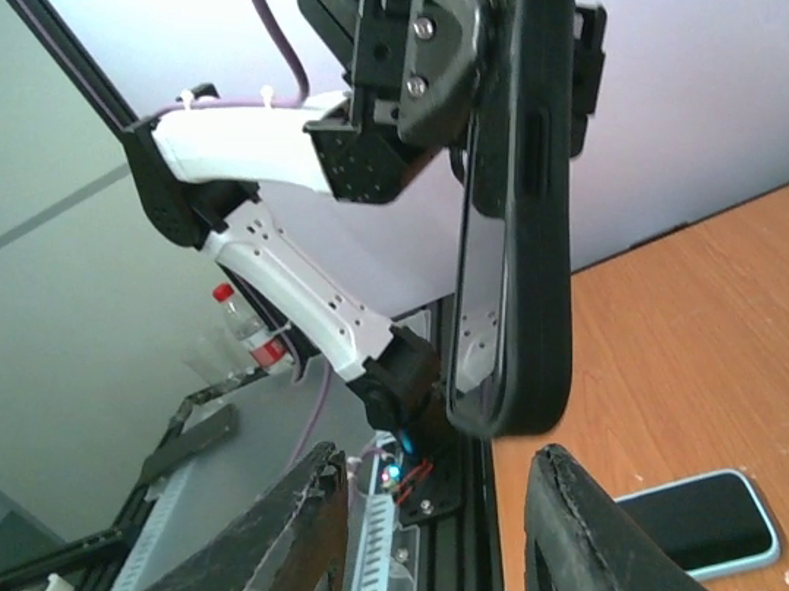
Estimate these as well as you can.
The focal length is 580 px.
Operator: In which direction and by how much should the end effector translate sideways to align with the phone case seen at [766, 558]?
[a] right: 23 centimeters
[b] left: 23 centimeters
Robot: a
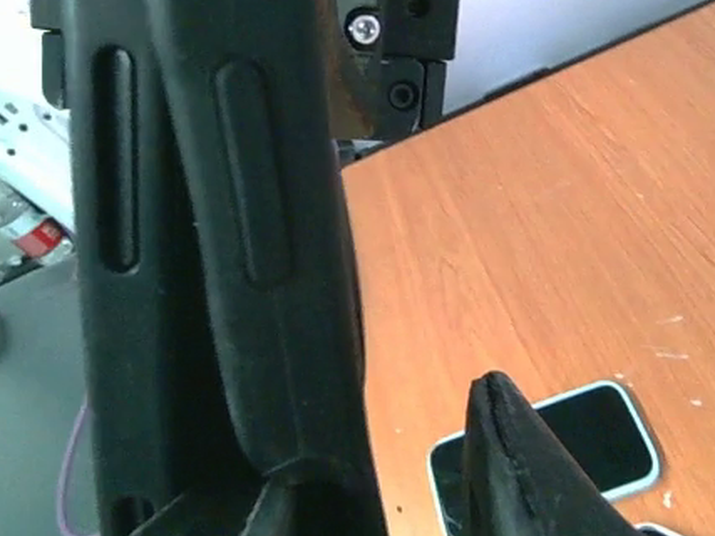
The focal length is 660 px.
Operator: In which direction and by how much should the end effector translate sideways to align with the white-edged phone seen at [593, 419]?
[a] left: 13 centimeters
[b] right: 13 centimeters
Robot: b
